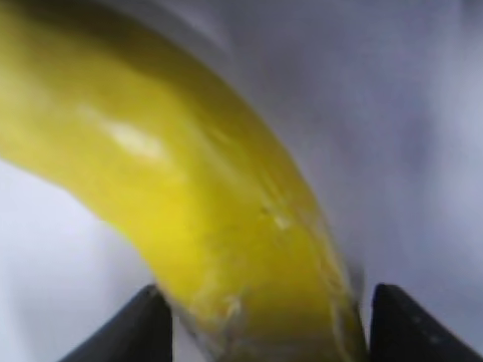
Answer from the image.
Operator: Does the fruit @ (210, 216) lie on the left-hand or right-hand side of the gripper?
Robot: left
